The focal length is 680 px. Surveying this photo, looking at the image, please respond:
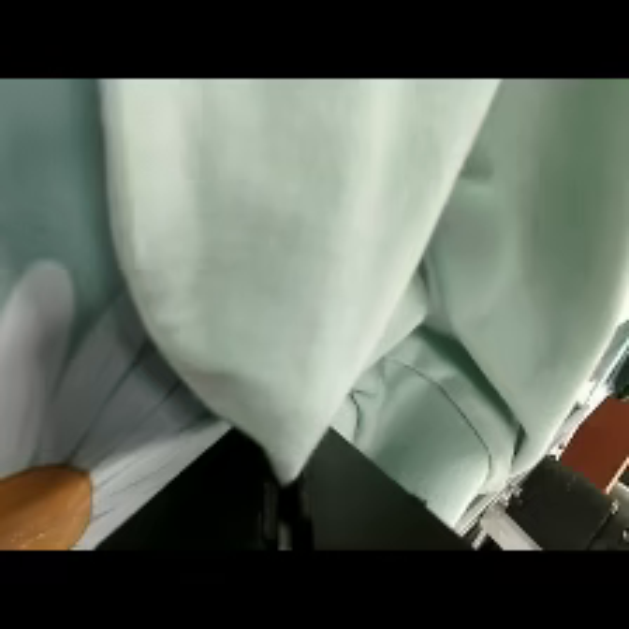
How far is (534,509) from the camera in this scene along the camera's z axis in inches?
22.61

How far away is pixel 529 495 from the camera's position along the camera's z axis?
22.87 inches

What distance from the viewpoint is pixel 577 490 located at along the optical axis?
1.921 ft

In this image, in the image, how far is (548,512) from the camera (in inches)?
22.58

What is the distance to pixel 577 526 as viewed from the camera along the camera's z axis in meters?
0.567
